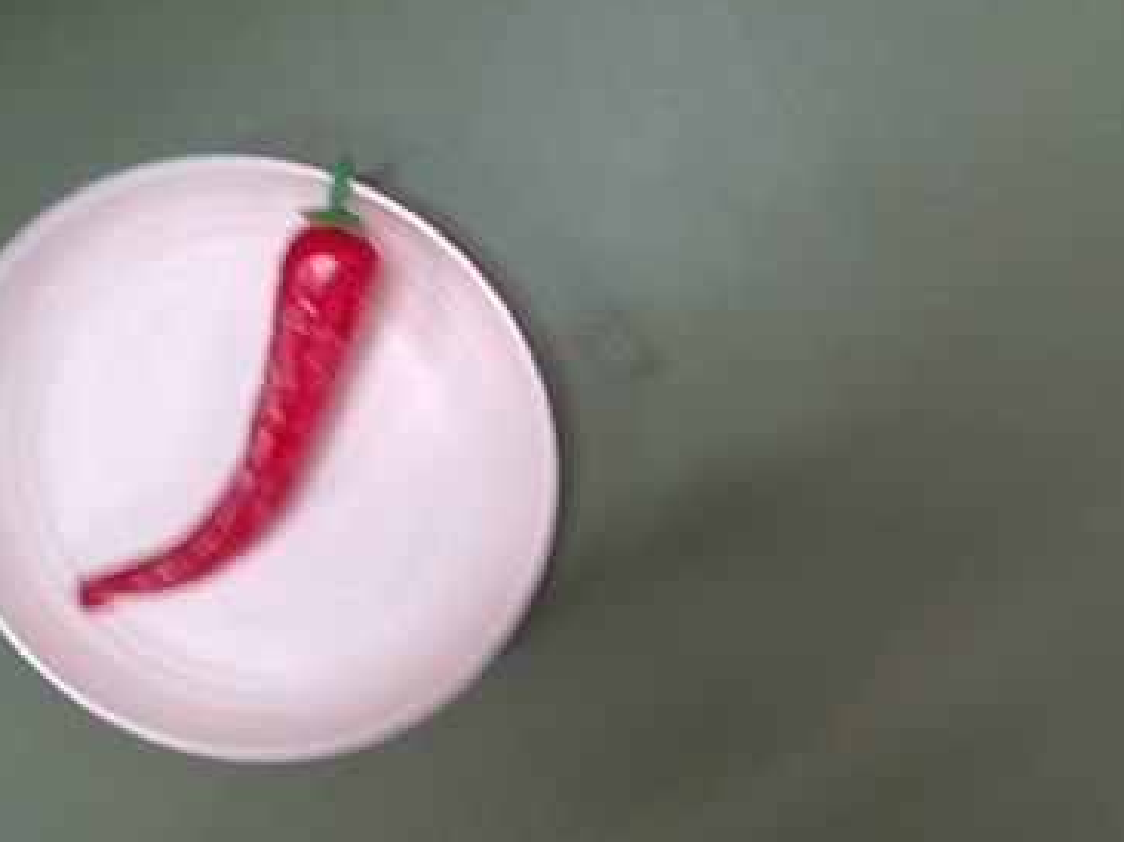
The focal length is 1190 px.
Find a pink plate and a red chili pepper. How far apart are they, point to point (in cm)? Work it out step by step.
Pink plate: at (102, 367), depth ≈ 39.6 cm
Red chili pepper: at (327, 259), depth ≈ 36.8 cm
Offset in the image plane ≈ 8.9 cm
Depth offset = 39.6 − 36.8 = 2.8 cm
Distance = √(offset in the image plane² + depth offset²) = √(8.9² + 2.8²) = 9.3 cm
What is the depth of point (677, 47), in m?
0.393
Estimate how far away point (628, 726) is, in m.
0.432
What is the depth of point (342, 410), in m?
0.405
